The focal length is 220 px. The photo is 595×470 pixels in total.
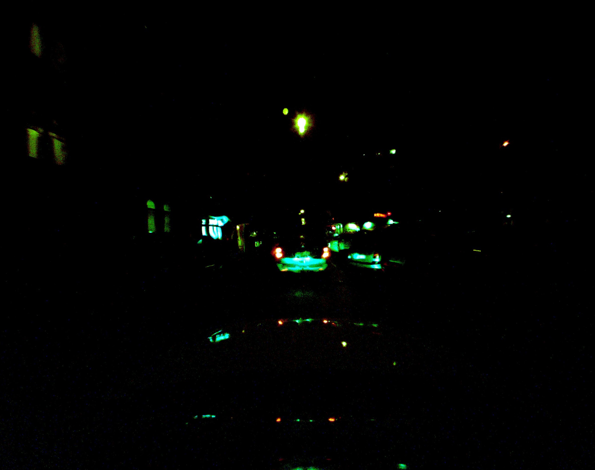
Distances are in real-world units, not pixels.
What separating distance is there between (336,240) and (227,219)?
10.8 metres

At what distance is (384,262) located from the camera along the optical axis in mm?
5928

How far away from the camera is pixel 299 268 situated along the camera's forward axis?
7492mm

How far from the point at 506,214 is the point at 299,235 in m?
14.0

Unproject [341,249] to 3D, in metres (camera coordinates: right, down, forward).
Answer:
(2.50, 0.99, 13.89)

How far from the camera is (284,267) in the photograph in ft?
24.6

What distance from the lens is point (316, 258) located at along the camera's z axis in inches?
298

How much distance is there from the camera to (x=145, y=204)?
37.6 feet

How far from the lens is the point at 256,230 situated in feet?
172

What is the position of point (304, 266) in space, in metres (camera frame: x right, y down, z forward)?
(0.09, 1.09, 7.51)

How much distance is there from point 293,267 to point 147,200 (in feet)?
30.1

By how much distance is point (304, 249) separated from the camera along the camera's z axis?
24.9 feet

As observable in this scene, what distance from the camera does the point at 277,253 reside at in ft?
25.2

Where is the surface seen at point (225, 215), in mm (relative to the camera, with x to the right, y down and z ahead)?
(-7925, -1867, 23116)

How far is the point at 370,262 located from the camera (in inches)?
302
